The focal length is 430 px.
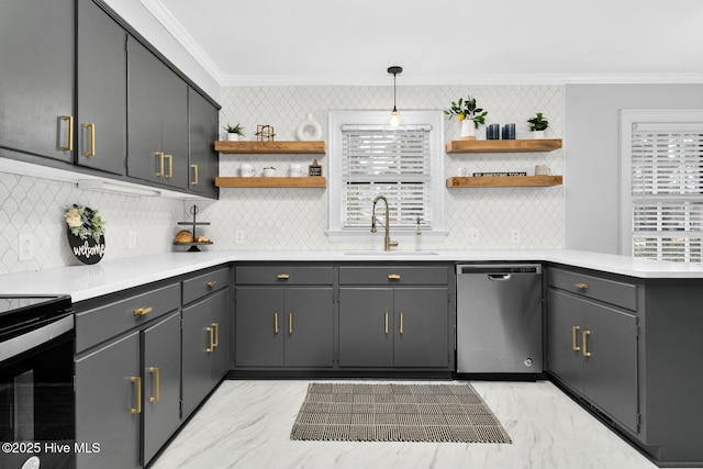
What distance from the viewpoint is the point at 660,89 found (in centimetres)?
384

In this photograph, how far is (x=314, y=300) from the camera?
3.25 m

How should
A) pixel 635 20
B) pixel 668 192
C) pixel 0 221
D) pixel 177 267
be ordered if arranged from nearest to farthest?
pixel 0 221
pixel 177 267
pixel 635 20
pixel 668 192

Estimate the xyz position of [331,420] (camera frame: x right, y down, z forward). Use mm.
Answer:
(-121, 1104, 2582)

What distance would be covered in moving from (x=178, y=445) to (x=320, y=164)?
8.03 feet

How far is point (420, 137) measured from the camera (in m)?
3.90

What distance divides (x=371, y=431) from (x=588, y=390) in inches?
52.9

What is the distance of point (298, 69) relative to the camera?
145 inches

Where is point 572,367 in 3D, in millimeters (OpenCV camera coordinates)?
(1446, 869, 2838)

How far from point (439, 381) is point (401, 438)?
3.15 feet

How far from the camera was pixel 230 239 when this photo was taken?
12.8ft

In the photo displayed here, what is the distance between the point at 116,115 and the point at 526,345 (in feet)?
9.97

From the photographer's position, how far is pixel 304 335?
128 inches

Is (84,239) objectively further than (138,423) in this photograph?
Yes

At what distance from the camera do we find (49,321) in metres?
1.21

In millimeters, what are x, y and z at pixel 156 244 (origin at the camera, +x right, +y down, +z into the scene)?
(-1500, 76, 3342)

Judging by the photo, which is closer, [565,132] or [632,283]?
[632,283]

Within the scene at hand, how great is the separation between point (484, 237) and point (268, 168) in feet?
6.60

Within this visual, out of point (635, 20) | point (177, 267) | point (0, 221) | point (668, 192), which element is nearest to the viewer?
point (0, 221)

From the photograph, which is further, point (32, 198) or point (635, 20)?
point (635, 20)

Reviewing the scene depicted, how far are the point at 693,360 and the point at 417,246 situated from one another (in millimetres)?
2128

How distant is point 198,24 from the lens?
9.45 feet

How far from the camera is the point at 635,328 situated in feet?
7.18
